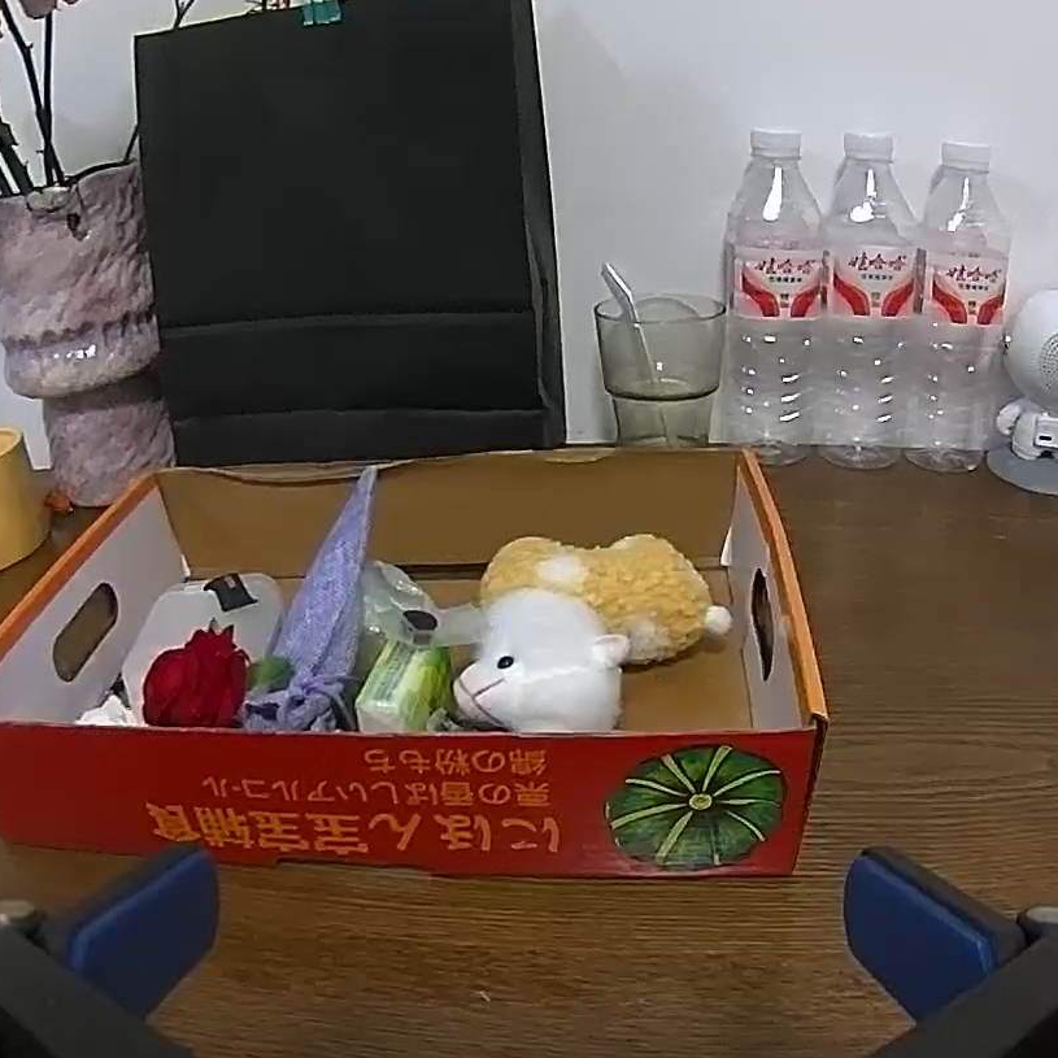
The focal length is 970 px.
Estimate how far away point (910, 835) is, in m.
0.345
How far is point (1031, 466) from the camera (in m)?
0.605
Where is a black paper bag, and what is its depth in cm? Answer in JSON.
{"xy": [348, 195], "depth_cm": 52.4}
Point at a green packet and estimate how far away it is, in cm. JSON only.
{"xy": [405, 693], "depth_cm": 35.7}
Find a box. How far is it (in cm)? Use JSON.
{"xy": [709, 769], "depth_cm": 30.2}
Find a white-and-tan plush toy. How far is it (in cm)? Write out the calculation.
Pixel: (644, 587)
Opposite edges: (507, 544), (726, 634)
Span in pixels = √((726 − 507)² + (634 − 544)²) = 237 px
Physical span ≈ 10.6 cm
Distance from the camera = focal length × physical span / span in pixels = 970 × 10.6 / 237 = 43.4 cm
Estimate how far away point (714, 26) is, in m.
0.534
